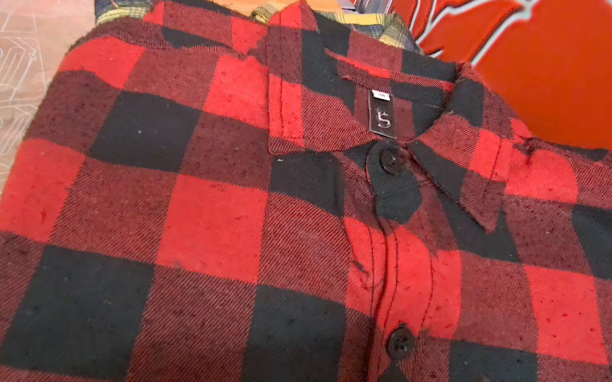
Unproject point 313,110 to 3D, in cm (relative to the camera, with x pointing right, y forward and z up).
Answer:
(0.4, 19.3, 3.9)

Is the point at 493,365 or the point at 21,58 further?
the point at 21,58

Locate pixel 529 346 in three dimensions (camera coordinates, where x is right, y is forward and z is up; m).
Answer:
(0.097, 0.159, -0.063)

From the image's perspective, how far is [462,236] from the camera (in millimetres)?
173

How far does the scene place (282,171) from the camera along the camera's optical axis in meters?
0.169

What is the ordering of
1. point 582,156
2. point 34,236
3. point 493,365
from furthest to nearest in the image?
point 582,156, point 493,365, point 34,236

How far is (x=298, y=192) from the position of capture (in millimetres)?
164

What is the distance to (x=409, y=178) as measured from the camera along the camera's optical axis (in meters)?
0.187

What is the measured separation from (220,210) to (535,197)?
163 millimetres

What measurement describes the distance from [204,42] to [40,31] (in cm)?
16.4

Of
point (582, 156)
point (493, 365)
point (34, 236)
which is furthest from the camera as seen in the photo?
point (582, 156)

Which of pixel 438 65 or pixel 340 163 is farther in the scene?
pixel 438 65

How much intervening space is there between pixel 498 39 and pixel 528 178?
185 mm

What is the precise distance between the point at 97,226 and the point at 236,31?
137 mm

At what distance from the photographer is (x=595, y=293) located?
17.8 centimetres

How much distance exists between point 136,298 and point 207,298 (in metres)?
0.025

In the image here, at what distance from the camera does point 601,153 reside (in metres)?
0.213

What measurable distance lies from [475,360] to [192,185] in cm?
13.8

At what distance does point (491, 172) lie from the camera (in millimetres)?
196

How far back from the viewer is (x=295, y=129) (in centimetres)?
18.3

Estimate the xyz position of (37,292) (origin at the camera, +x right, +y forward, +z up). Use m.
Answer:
(-0.091, 0.121, -0.032)

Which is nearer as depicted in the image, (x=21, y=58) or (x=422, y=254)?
(x=422, y=254)

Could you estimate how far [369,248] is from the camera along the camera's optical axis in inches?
6.10
